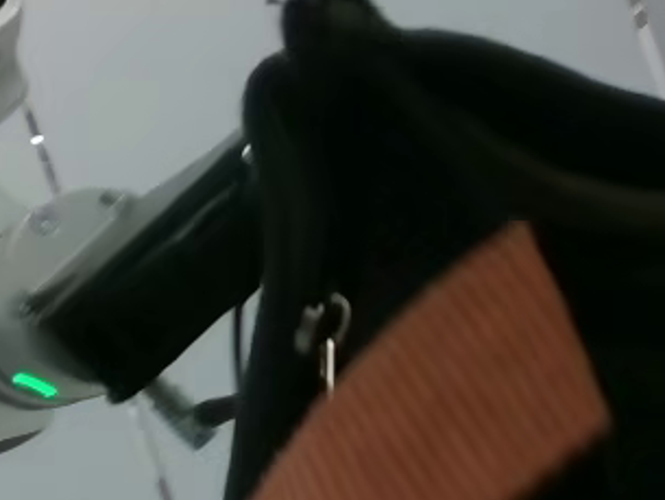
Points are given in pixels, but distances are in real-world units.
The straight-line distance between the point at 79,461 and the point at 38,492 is 3cm.
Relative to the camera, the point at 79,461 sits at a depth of 75cm.
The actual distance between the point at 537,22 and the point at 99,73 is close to 29cm.
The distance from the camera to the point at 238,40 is 82cm.
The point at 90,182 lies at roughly 78cm from the camera.
